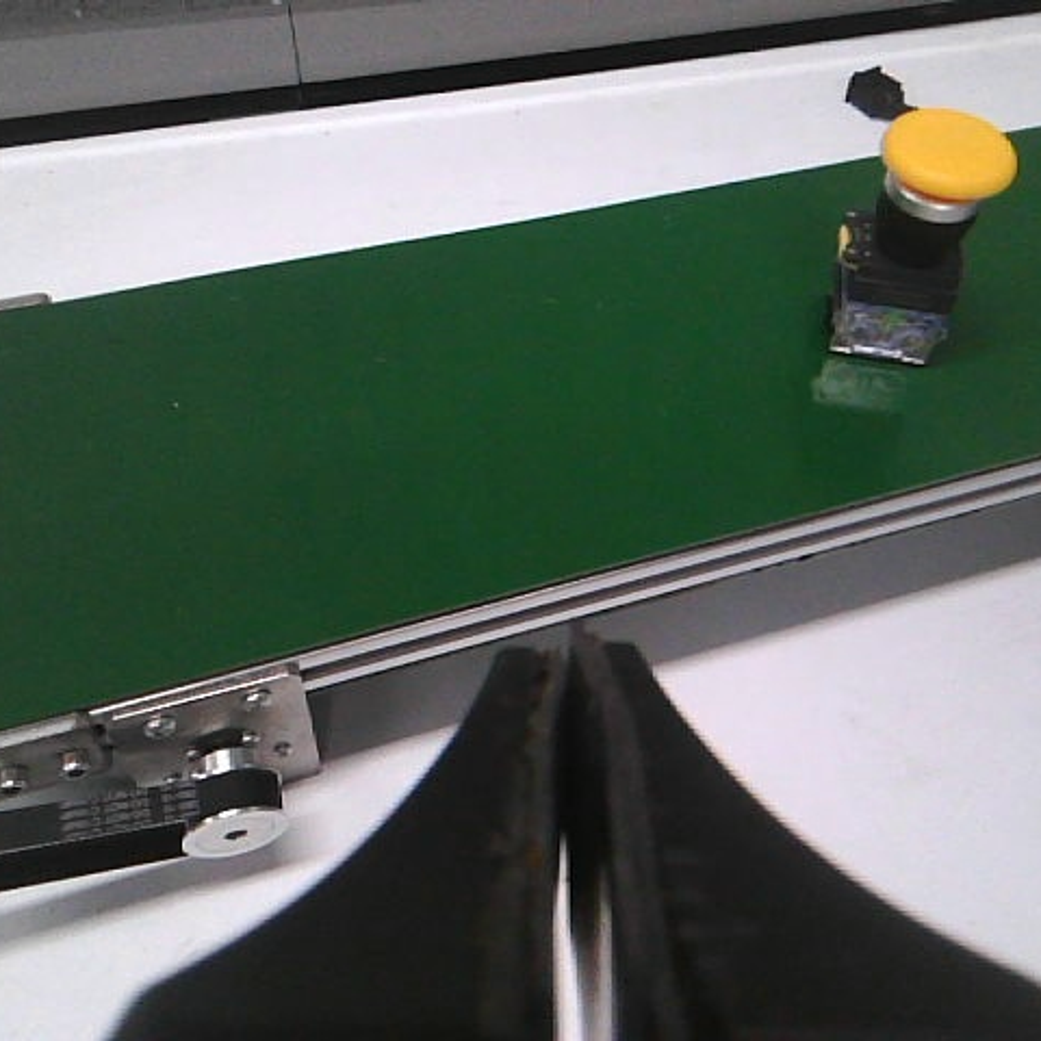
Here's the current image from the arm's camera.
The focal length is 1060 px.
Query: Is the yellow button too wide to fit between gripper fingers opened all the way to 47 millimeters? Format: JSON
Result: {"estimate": false}
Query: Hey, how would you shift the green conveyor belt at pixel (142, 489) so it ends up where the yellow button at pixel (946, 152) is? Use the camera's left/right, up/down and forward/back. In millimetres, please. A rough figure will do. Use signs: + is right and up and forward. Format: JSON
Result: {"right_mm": 230, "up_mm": 95, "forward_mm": -9}
